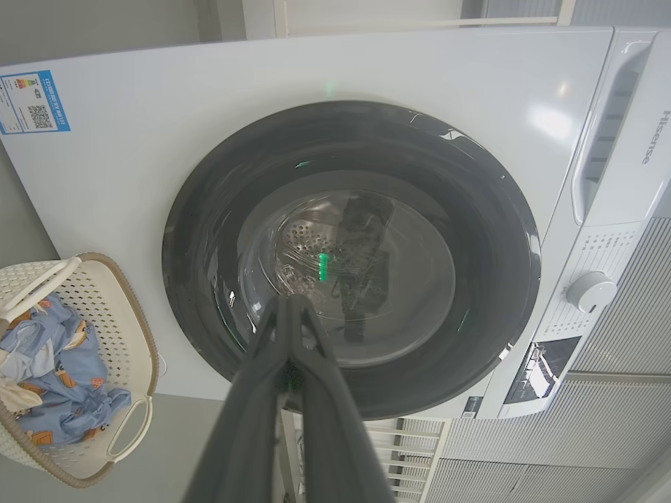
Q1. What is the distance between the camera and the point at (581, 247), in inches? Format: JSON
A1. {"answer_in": 17.1}

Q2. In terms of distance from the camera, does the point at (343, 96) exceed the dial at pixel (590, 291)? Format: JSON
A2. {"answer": false}

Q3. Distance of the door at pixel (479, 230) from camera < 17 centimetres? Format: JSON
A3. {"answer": false}

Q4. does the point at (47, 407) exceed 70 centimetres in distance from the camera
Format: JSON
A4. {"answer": false}

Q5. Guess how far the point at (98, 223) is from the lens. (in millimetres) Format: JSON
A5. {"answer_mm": 426}

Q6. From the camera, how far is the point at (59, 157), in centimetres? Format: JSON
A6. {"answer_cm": 37.5}

